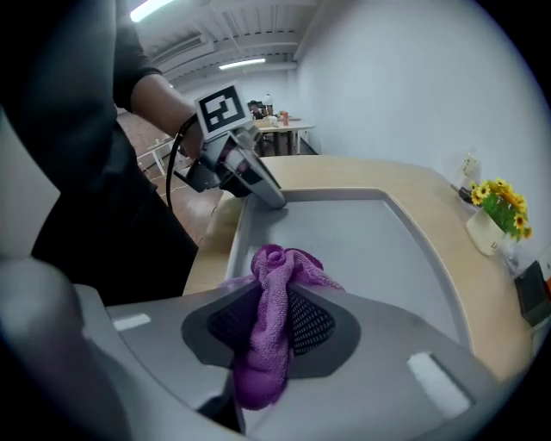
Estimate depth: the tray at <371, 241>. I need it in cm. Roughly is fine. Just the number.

15

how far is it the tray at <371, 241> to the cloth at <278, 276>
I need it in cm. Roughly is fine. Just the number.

14

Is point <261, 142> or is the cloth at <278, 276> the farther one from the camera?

point <261, 142>

